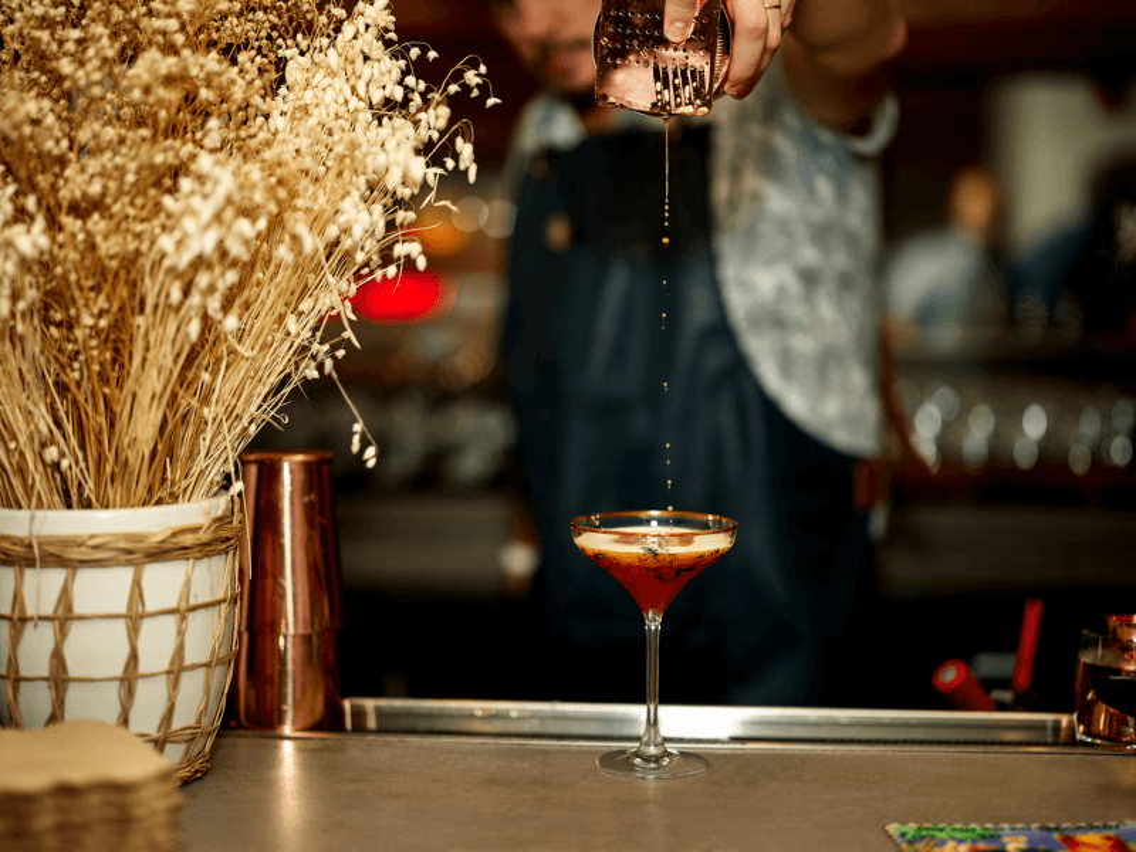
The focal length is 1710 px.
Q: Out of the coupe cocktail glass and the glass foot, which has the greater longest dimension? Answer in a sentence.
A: The coupe cocktail glass is bigger in reality.
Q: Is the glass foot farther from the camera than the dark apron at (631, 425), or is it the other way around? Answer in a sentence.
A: The dark apron is the farther one.
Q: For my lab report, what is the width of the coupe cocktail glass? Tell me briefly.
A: Roughly 90 millimeters.
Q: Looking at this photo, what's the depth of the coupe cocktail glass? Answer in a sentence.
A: It's roughly 1094 millimeters from the lens.
